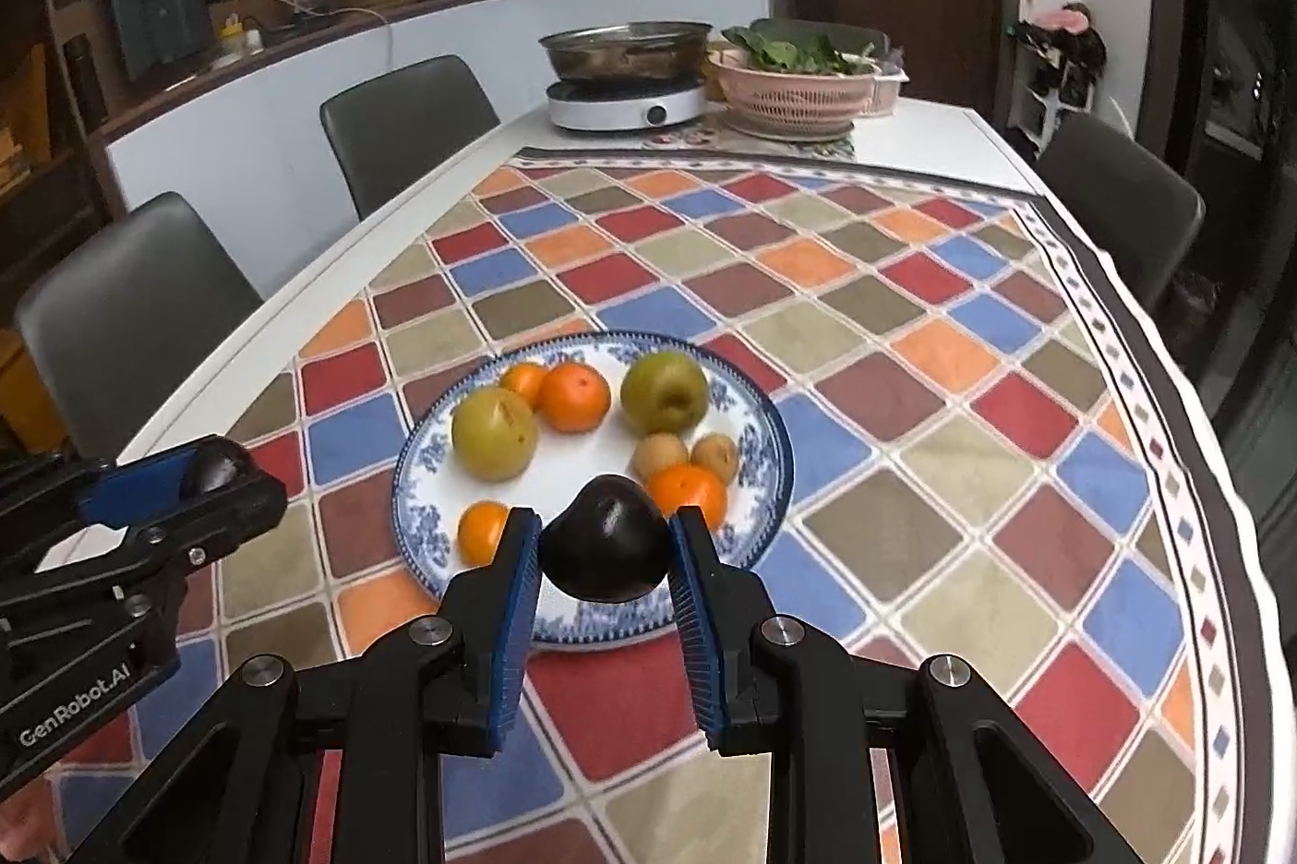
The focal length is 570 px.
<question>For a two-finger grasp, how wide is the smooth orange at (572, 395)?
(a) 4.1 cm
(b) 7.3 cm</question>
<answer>a</answer>
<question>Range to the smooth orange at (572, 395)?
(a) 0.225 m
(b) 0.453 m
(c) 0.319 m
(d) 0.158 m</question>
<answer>c</answer>
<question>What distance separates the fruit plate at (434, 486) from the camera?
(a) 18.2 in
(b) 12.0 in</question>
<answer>b</answer>
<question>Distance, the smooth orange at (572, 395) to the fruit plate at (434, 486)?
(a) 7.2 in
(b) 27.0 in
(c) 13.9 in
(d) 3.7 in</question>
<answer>d</answer>
